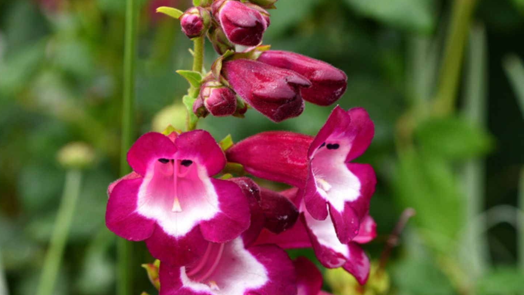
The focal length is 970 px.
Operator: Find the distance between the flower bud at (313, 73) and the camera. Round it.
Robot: 21 cm
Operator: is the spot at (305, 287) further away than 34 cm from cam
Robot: no
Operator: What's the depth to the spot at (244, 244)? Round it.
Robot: 21 cm
